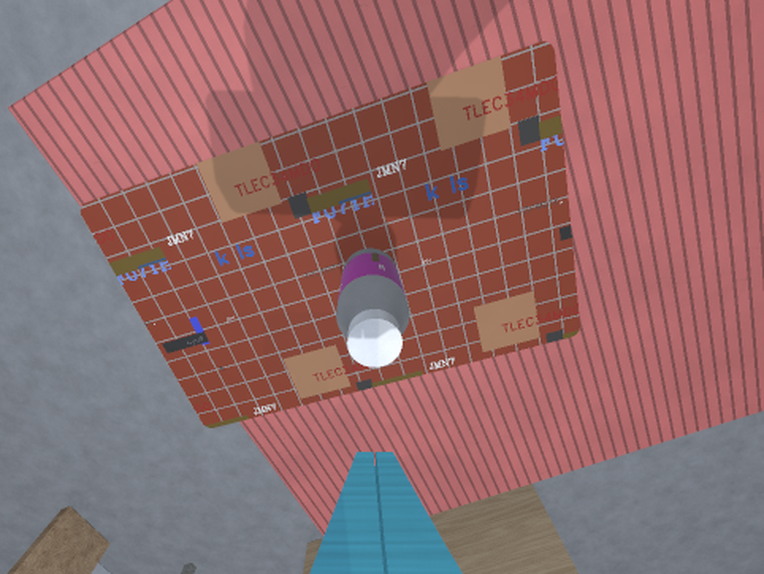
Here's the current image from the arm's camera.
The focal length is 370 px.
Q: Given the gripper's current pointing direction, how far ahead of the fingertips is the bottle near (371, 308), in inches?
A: Roughly 3.4 in.
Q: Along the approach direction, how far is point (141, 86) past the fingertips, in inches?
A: Roughly 8.0 in.
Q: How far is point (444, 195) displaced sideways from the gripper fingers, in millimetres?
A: Right: 65 mm.
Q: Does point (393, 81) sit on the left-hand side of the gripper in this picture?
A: No.
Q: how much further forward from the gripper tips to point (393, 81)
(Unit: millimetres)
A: Roughly 197 mm.
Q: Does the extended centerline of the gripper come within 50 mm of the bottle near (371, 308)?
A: Yes.
